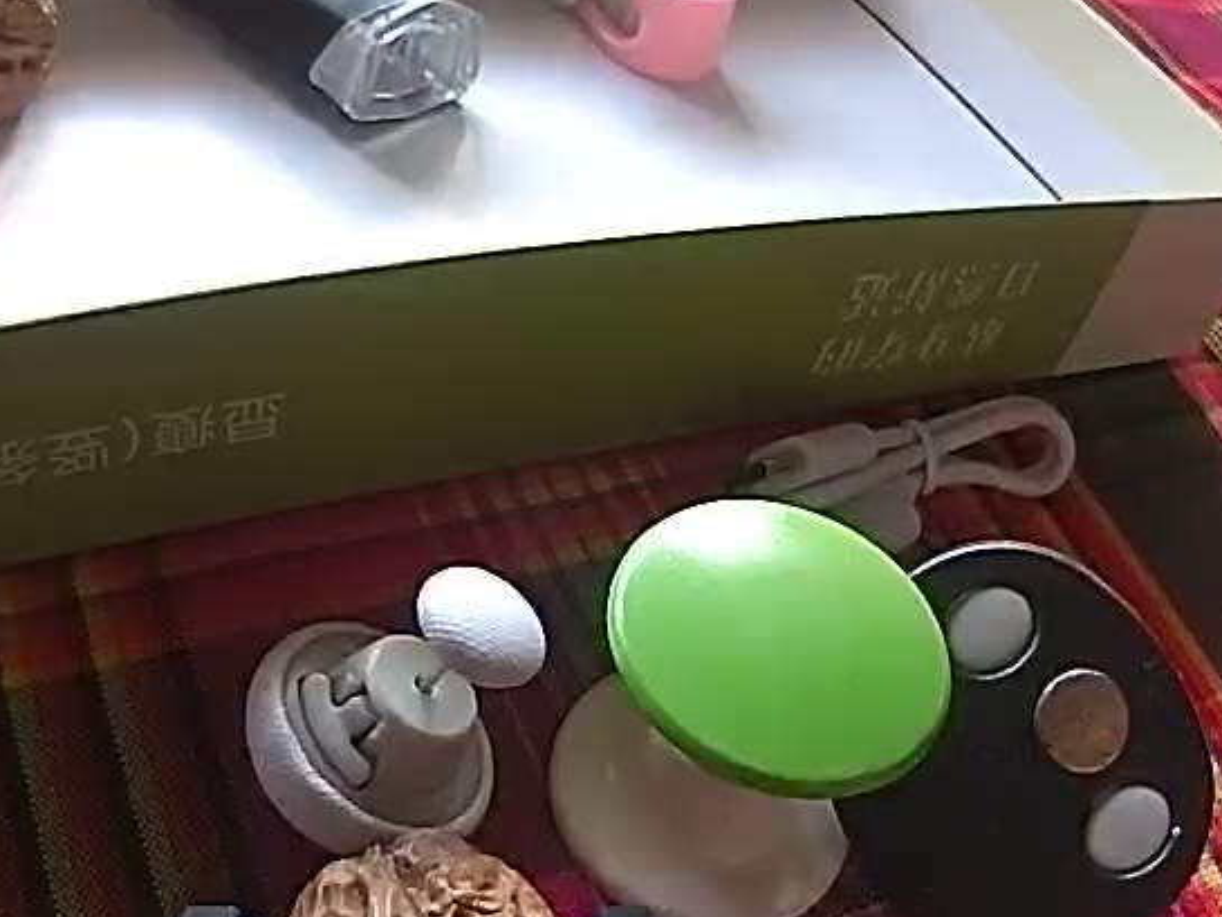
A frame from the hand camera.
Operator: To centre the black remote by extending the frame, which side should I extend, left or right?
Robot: right
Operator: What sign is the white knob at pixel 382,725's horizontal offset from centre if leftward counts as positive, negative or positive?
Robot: positive
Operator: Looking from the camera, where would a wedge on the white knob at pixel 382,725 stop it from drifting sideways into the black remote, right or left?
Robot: right
